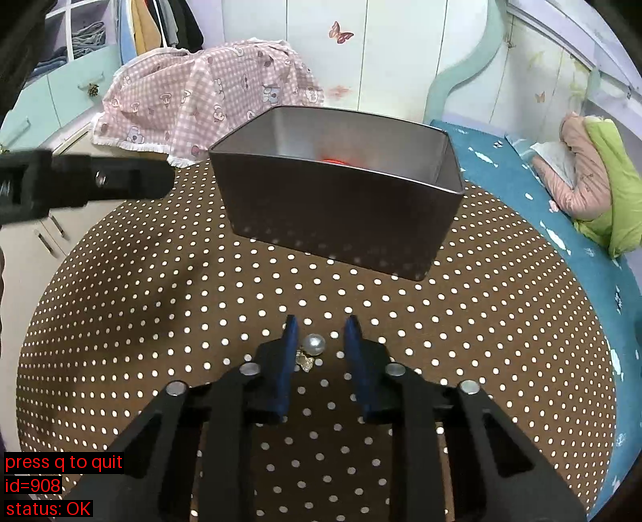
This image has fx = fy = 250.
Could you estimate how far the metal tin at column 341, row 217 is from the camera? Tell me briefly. About 0.131 m from the camera.
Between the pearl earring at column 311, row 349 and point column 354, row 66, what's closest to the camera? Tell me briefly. The pearl earring at column 311, row 349, by the look of it.
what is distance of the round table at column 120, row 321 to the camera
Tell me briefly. The camera is 0.126 m from the round table at column 120, row 321.
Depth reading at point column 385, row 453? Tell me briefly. Its depth is about 0.087 m.
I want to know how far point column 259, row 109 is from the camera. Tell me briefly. It's about 0.795 m away.
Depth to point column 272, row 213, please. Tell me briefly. I'd say 0.145 m.
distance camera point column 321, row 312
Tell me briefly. Close to 0.137 m.
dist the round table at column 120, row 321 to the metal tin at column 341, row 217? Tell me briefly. Somewhere around 0.164 m.
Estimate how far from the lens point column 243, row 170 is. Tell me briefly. It's roughly 0.126 m from the lens.
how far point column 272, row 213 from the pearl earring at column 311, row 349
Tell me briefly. It comes to 0.081 m.
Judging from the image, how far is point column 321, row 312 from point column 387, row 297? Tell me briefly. About 0.040 m.
